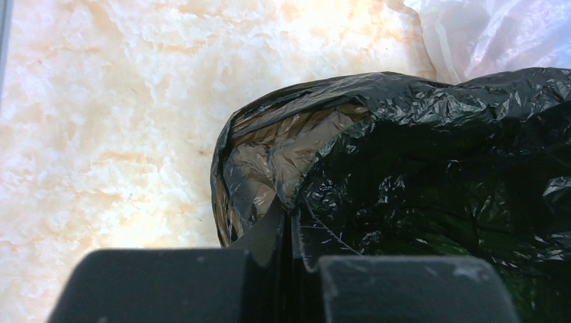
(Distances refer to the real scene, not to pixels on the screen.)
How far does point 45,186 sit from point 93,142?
3.01 inches

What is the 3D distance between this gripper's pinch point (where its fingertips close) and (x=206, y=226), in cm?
24.4

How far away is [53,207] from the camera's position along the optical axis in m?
0.346

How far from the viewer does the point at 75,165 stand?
34.8 centimetres

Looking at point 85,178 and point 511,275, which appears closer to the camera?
point 511,275

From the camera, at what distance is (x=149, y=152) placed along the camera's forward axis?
0.356 m

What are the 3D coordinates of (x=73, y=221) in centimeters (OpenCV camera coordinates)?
(-26.3, 7.2, 34.8)

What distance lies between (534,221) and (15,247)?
52.4 cm

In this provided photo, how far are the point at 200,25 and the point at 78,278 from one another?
386mm

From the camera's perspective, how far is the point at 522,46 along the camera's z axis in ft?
0.917

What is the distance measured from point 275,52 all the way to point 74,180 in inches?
11.48

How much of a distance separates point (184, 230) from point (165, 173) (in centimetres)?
7.4

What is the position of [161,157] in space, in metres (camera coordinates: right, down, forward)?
(-0.159, -0.005, 0.357)

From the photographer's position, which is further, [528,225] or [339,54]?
[339,54]

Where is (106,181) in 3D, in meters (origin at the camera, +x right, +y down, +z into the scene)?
(-0.224, 0.024, 0.351)

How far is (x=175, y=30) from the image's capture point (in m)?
0.358

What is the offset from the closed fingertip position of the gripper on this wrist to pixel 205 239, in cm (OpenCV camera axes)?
(-10.5, 7.7, 21.2)

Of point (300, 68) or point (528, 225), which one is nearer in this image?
point (528, 225)

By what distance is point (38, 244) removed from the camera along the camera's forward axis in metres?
0.345

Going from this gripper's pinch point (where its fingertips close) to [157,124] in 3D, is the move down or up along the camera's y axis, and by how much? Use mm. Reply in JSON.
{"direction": "up", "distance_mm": 65}

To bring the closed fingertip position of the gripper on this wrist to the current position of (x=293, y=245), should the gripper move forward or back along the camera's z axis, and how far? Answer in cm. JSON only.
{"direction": "back", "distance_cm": 6.6}

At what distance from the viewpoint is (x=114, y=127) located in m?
0.352

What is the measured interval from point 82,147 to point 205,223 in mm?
174

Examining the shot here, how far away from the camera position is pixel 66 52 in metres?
0.347

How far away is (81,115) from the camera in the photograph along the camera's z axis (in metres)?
0.349
